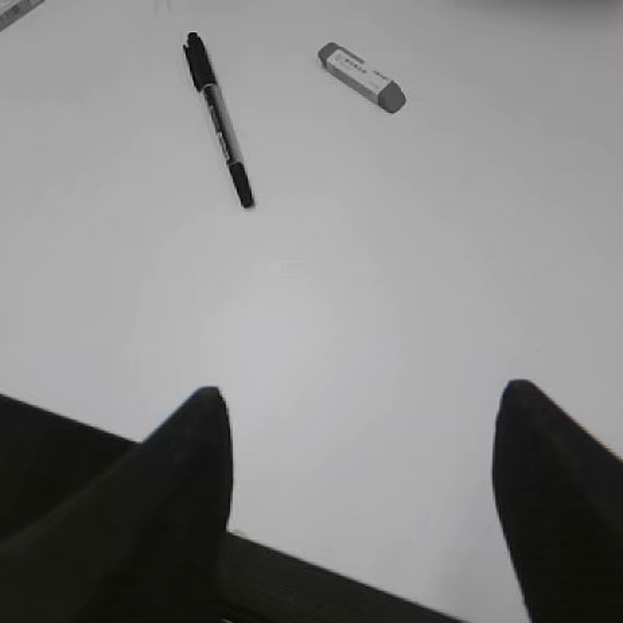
Horizontal and vertical move so the jaws point at the pen in cm?
left by 8.4 cm, up by 0.4 cm

Given the wrist camera frame, should the end effector be moved up or down to point directly at the eraser?
up

Question for the scene: gripper goes 10 cm ahead in its facing direction — is the pen still beyond it?
yes

How far is the eraser beyond where the jaws currently end, along the gripper axis in cm?
34.4 cm

